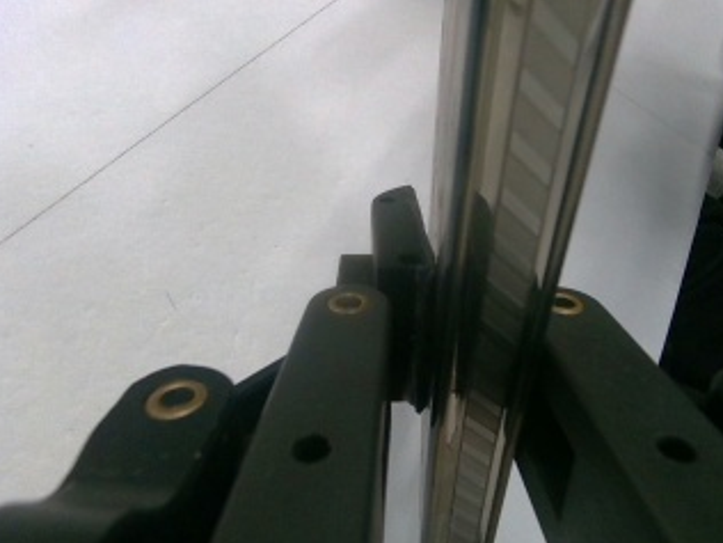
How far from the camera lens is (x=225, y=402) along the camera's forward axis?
6.3cm

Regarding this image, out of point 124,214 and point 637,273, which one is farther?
point 637,273

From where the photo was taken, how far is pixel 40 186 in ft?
0.535

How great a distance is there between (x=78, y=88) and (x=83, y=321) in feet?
0.295

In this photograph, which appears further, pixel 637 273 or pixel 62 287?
pixel 637 273

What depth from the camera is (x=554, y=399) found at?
66 millimetres

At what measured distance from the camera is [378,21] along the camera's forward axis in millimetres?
237

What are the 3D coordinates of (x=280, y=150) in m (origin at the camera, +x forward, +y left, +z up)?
(0.190, 0.030, 0.046)

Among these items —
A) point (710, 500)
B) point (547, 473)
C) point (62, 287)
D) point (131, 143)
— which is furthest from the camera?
point (131, 143)

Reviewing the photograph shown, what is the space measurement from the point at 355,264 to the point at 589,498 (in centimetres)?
5.9

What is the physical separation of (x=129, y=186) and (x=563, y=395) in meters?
0.154

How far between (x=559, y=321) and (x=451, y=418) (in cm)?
2.2

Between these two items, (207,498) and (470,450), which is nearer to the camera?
(207,498)

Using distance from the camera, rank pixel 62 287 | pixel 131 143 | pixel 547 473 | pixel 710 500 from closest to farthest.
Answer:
pixel 710 500 < pixel 547 473 < pixel 62 287 < pixel 131 143

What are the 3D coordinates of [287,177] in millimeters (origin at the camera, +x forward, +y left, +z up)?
(185, 27, 34)

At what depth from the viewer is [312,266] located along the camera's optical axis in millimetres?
170

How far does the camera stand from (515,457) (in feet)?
0.265

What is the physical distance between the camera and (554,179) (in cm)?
5.4

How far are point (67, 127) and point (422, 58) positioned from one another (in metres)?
0.149

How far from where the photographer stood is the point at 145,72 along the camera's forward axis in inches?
7.59

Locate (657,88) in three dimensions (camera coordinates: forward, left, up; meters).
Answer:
(0.268, -0.167, 0.103)

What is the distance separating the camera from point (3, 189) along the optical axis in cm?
16.0
